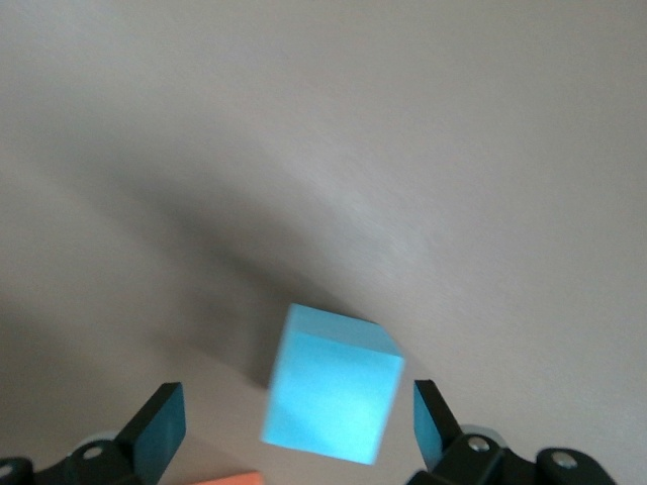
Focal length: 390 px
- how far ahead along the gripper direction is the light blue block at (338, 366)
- That'd be 2.2 cm.
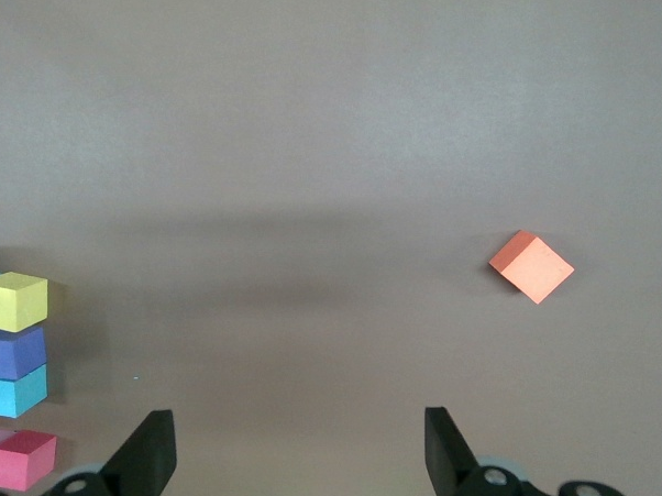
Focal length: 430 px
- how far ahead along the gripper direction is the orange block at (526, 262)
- That'd be 34.6 cm.
